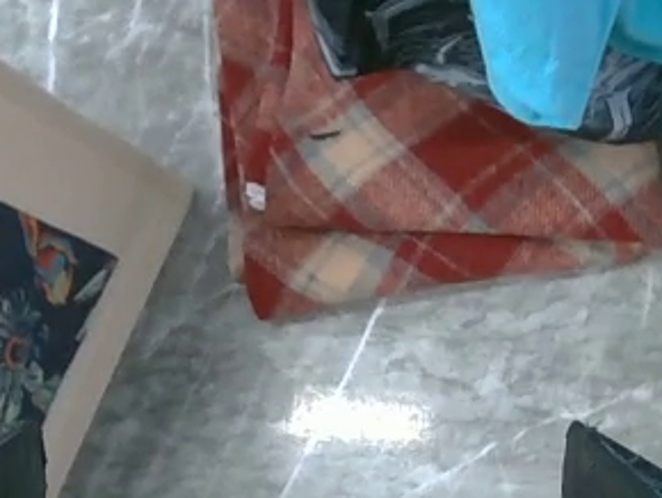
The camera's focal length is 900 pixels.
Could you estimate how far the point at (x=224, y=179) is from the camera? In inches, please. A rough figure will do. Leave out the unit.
20
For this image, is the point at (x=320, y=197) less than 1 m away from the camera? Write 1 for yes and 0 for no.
1
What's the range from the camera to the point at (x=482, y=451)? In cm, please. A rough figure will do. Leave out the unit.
43
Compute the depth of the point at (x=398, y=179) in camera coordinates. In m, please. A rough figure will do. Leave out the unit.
0.45
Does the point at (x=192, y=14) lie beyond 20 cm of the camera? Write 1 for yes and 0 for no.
1
